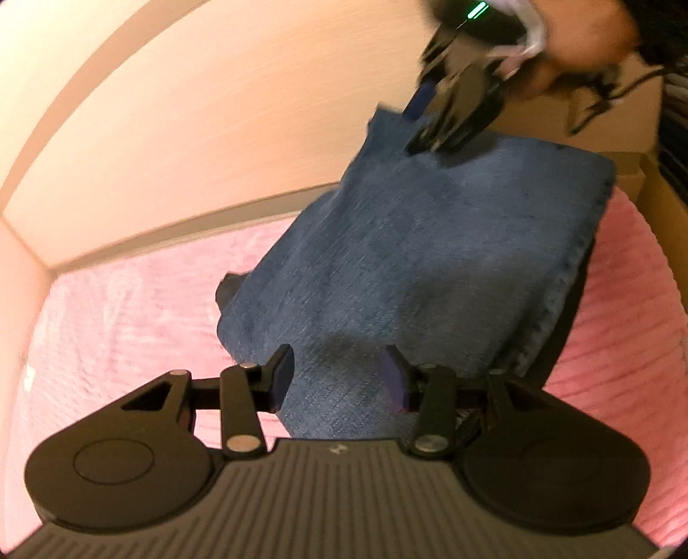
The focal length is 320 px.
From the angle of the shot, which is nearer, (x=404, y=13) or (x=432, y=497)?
(x=432, y=497)

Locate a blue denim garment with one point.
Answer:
(408,258)

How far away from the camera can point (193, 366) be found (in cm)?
35.3

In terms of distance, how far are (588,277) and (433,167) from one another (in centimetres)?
19.1

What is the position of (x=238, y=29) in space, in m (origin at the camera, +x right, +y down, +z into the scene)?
(-0.102, -0.250, 0.226)

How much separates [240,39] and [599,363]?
0.46 meters

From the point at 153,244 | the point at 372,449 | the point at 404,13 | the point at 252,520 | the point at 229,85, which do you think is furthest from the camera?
the point at 153,244

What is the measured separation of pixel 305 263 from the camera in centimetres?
25.5

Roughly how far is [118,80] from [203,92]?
0.14 m

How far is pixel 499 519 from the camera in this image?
0.129 feet

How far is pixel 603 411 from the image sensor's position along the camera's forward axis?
0.636ft

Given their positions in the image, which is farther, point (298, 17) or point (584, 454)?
point (298, 17)

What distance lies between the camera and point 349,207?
262mm

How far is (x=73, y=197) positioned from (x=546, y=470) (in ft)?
2.55

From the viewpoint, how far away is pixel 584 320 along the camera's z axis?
0.778 feet

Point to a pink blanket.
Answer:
(128,301)

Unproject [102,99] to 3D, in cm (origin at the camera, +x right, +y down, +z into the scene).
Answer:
(-33.2, -25.9, 29.3)

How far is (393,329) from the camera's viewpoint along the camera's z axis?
0.687 feet

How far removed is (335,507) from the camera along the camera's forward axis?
4.6 centimetres
